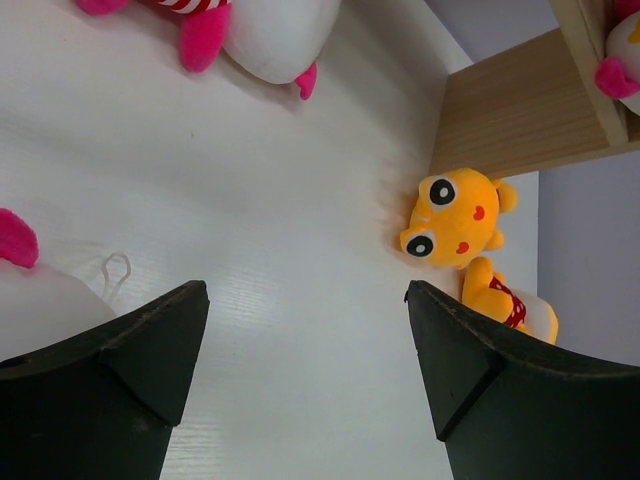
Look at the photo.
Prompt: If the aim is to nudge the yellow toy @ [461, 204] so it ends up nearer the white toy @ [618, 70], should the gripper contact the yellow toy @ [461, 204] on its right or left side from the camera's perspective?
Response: left

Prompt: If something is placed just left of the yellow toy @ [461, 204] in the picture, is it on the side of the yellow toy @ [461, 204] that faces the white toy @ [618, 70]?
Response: no

